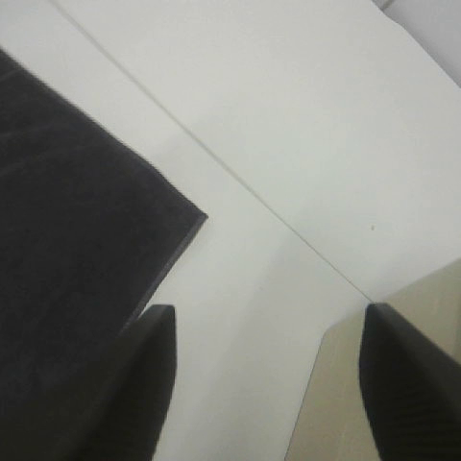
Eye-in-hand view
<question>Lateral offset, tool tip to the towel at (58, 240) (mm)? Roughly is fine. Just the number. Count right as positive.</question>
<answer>-156</answer>
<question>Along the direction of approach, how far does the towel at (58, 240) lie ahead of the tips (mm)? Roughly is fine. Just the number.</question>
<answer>238</answer>
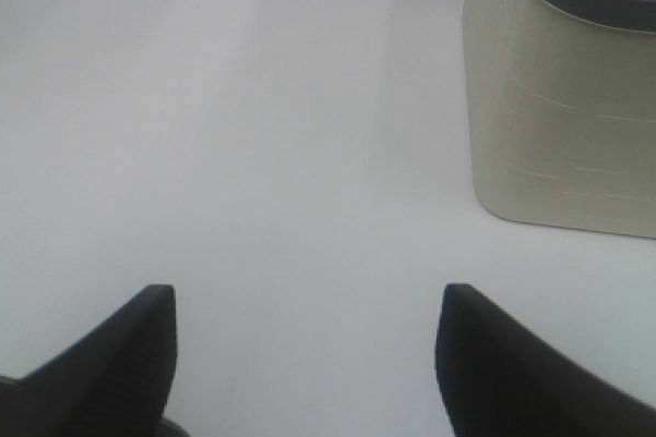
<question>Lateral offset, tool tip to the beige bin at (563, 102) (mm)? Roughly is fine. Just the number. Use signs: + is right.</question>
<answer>160</answer>
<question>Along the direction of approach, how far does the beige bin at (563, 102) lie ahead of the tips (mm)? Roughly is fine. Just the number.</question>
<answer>223</answer>
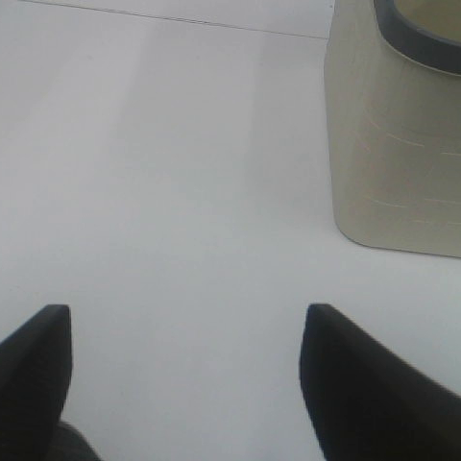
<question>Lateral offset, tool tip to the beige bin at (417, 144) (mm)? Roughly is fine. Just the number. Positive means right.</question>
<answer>162</answer>
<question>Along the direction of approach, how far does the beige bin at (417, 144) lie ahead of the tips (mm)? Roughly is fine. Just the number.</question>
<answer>222</answer>
